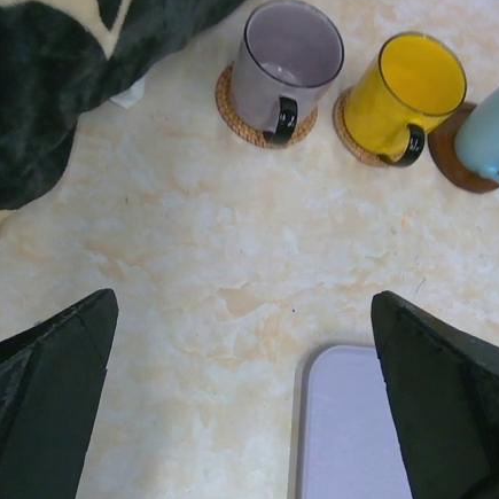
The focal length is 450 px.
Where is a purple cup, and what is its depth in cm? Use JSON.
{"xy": [288, 65], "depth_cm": 45.3}
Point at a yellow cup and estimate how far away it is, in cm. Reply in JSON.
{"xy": [411, 88], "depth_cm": 46.0}
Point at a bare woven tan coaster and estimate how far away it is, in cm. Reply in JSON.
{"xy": [369, 158], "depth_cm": 46.5}
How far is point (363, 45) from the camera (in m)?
0.52
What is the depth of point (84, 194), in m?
0.39
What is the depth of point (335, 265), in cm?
42.9
